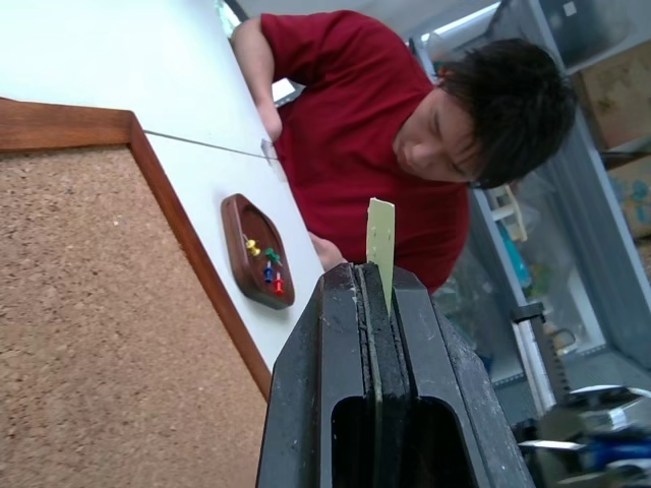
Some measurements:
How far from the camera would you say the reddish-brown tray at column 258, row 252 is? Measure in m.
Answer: 0.321 m
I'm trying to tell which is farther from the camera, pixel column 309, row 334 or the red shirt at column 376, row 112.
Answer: the red shirt at column 376, row 112
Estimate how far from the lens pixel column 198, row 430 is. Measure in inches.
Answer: 6.7 in
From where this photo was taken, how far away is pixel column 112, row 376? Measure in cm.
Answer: 14.0 cm
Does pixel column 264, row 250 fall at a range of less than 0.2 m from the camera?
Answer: no
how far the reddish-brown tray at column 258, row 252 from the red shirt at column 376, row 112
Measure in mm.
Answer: 524 mm
